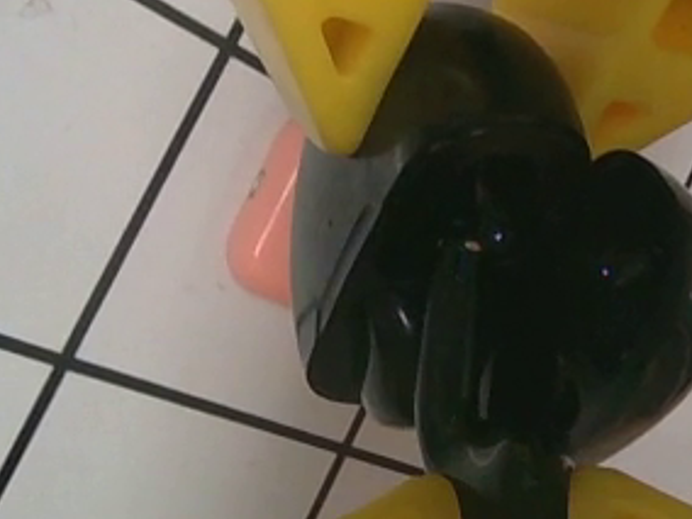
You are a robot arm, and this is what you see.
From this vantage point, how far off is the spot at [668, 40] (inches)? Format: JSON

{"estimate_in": 3.8}

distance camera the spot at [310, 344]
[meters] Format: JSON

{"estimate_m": 0.110}

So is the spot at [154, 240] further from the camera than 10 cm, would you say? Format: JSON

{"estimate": true}

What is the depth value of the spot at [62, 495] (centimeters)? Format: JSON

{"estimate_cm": 29.5}

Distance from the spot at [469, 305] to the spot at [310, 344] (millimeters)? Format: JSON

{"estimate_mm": 23}

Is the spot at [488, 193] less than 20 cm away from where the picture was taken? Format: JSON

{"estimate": true}

